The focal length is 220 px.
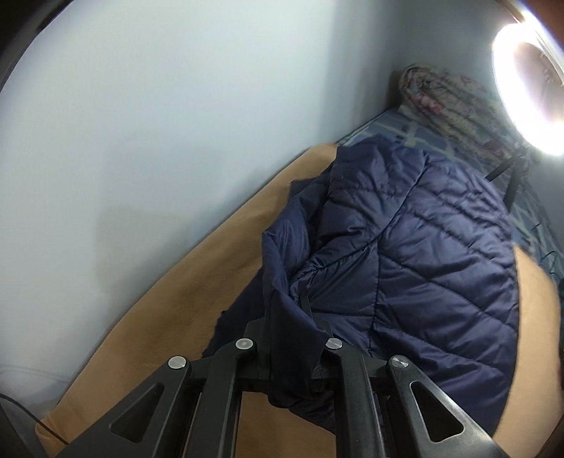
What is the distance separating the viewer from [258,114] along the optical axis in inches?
7.34

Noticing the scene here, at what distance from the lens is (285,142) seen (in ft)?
0.826

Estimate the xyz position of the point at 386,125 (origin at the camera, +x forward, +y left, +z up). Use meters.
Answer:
(0.595, -0.343, 0.391)

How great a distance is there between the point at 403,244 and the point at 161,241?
0.230m

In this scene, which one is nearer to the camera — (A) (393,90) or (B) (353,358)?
(B) (353,358)

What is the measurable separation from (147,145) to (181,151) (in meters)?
0.030

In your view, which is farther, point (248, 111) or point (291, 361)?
point (248, 111)

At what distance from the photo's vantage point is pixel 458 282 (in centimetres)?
18.0

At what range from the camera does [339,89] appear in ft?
0.973

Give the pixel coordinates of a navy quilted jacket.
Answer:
(423, 246)

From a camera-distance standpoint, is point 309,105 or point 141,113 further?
point 309,105

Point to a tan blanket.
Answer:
(169, 302)

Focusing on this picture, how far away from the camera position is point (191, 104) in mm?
123

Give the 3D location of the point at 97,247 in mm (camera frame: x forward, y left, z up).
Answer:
(108, 128, -4)

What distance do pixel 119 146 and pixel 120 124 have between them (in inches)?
0.57

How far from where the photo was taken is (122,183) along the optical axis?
0.109 meters

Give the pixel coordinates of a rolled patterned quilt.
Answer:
[451, 102]

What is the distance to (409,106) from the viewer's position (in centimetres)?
65.4

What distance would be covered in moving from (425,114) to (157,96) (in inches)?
37.41

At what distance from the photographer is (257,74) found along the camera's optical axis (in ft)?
0.508
